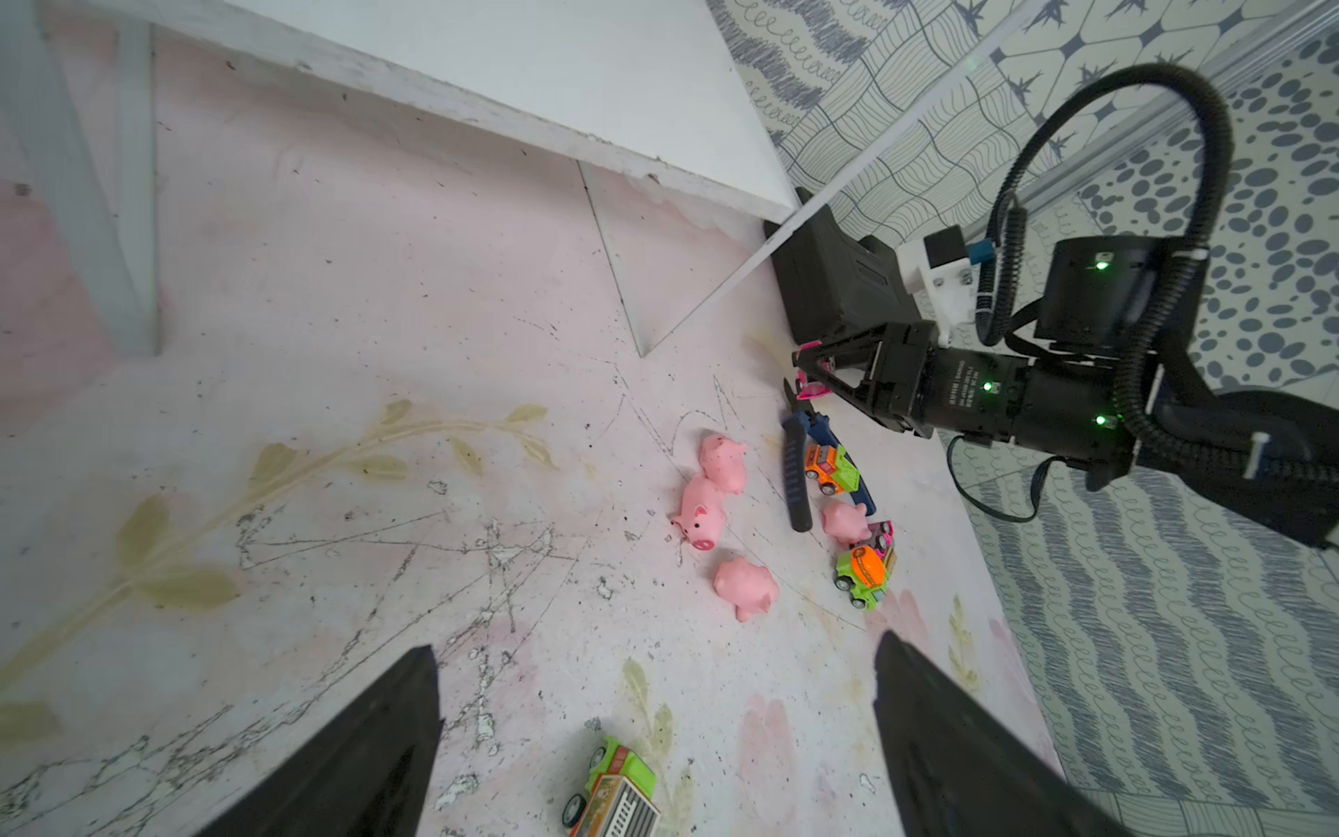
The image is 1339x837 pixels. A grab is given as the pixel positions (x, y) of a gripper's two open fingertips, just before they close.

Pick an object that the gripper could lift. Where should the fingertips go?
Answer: [[718, 541], [755, 639]]

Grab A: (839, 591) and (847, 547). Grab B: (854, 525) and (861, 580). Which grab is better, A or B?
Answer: A

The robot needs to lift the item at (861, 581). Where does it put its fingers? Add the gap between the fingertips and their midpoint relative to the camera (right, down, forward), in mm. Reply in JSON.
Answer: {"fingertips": [[840, 543], [859, 617]], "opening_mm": 59, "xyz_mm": [168, 143, 417]}

